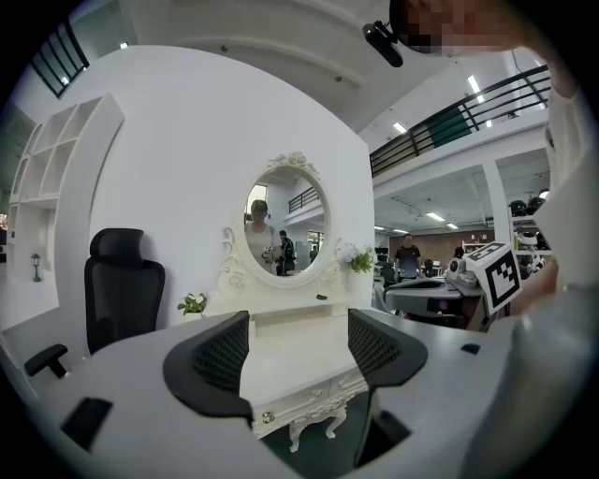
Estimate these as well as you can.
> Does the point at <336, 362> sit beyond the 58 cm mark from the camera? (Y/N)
N
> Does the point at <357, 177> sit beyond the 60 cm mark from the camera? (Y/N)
Y
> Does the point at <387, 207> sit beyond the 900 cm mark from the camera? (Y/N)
N
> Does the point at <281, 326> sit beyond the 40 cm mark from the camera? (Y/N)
Y
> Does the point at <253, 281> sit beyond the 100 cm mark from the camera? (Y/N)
N
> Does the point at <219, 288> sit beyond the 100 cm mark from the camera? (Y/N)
N
